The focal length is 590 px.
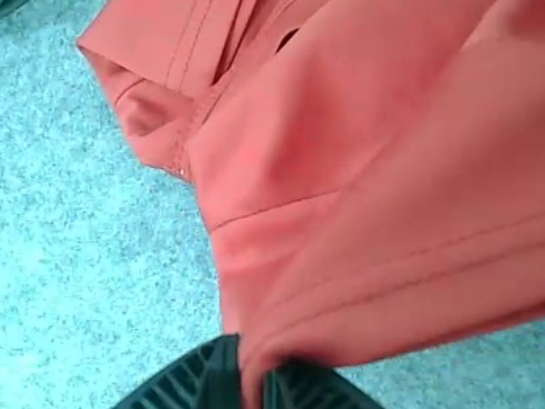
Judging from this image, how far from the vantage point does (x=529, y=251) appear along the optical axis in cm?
12.0

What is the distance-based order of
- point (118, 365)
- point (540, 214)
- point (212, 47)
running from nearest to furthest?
point (540, 214) → point (212, 47) → point (118, 365)

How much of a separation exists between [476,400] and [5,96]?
0.724 ft

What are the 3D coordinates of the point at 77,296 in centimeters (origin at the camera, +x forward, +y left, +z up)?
(24.1, 7.9, -3.8)

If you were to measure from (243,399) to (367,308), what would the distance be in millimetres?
32

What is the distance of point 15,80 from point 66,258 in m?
0.08

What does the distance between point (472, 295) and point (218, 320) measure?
0.399ft

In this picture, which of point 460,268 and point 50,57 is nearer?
point 460,268

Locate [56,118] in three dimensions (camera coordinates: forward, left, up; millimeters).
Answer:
(248, 88, 35)

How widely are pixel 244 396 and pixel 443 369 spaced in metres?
0.10

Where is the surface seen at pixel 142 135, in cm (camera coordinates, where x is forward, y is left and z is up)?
(20.2, 4.4, 2.3)

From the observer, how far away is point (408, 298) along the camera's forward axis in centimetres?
12.1

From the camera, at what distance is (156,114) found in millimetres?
202

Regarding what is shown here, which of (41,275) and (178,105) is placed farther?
(41,275)

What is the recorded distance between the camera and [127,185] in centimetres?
23.7

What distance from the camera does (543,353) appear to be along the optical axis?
18.6cm

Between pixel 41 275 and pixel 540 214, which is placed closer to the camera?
pixel 540 214

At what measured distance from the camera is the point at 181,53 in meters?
0.20

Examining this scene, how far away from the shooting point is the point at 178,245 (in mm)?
228

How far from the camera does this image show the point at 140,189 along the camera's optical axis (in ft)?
0.77

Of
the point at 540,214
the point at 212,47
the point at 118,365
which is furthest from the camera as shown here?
the point at 118,365

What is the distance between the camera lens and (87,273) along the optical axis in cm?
24.0
